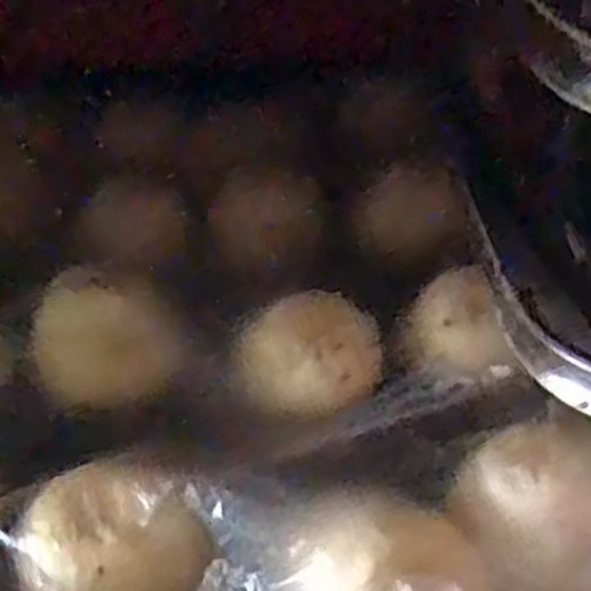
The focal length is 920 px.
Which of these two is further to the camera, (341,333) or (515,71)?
(515,71)

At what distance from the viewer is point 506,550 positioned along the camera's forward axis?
12.09 inches

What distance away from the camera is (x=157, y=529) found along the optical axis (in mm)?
322

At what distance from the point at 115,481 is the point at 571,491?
0.530 feet

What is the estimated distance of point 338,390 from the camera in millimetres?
404

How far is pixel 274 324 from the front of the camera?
1.388 ft

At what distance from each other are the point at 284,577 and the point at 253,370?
5.17 inches

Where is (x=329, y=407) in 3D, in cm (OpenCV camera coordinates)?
(1.5, 5.0, 40.3)

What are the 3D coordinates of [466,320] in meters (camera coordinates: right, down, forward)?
(0.078, 0.011, 0.421)

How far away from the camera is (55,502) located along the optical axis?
32.9cm

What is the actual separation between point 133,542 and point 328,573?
7.0 centimetres

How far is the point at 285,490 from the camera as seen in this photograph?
0.319m

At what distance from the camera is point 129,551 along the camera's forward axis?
1.043 ft

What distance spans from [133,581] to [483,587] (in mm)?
121

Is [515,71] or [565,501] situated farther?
[515,71]

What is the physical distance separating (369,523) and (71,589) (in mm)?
104

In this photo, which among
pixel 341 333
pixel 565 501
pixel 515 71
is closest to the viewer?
pixel 565 501

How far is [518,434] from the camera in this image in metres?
0.339

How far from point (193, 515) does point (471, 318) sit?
0.166 metres

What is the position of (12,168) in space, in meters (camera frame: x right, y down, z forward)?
(-0.189, -0.084, 0.626)

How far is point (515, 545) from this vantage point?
307 mm

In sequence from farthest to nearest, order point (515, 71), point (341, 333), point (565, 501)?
point (515, 71) > point (341, 333) > point (565, 501)
